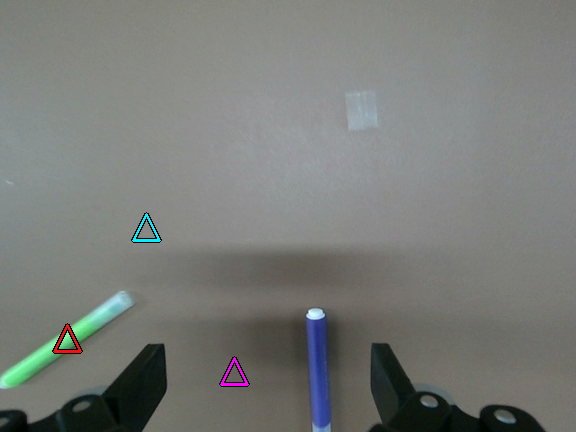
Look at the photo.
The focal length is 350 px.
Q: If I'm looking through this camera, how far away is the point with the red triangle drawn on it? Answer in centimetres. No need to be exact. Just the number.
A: 30
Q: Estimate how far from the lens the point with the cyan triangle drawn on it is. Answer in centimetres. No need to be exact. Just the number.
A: 29
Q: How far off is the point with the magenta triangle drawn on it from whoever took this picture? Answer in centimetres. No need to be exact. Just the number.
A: 30
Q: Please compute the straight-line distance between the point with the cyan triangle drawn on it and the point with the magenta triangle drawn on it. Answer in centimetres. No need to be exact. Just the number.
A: 14
